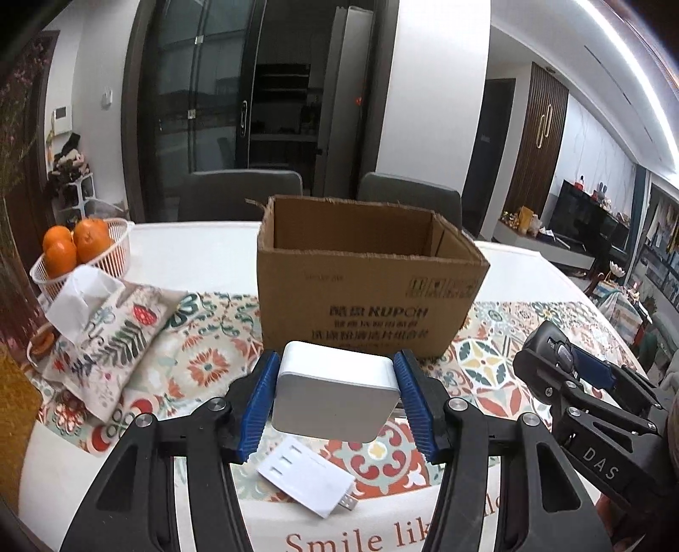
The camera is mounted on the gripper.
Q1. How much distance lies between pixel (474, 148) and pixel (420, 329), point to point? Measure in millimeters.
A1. around 3611 millimeters

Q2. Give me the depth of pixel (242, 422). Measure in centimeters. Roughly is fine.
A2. around 7 centimeters

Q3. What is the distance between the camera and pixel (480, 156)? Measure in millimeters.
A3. around 2683 millimeters

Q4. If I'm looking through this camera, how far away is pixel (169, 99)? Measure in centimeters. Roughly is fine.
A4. around 99 centimeters

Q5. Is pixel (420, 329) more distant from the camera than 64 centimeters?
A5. no

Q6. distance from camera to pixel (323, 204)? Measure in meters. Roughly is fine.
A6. around 0.32 meters

